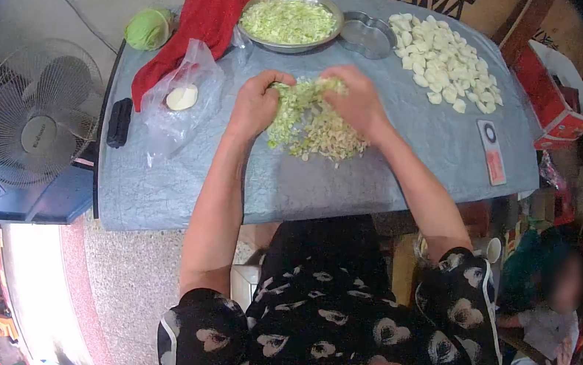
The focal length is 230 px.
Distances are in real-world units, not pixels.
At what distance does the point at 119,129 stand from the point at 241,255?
82.3 cm

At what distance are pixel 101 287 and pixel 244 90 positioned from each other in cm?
154.9

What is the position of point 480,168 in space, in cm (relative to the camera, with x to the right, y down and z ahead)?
(43.9, -3.9, 38.8)

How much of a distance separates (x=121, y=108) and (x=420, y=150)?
2.049ft

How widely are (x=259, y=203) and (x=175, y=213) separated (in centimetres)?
15.2

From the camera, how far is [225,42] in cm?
37.2

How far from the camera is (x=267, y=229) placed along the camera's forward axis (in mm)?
1091

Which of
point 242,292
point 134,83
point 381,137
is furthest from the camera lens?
point 242,292

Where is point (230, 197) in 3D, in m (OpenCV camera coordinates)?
(-0.087, 0.022, 0.316)

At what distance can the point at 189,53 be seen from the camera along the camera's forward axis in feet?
0.84

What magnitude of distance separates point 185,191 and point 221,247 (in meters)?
0.13

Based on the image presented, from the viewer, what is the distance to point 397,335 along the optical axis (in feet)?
0.71

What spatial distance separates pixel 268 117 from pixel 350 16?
353 mm

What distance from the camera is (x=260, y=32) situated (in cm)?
34.8

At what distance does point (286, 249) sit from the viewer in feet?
1.68

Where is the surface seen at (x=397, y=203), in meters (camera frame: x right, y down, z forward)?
(0.191, 0.036, 0.376)

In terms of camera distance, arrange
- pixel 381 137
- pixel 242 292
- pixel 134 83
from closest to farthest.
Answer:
pixel 381 137
pixel 134 83
pixel 242 292

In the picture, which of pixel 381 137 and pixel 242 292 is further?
pixel 242 292

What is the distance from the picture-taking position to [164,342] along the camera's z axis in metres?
0.21

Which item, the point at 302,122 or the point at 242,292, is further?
the point at 242,292

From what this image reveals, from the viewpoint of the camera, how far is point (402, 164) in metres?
0.31

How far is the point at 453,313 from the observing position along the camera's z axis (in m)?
0.20
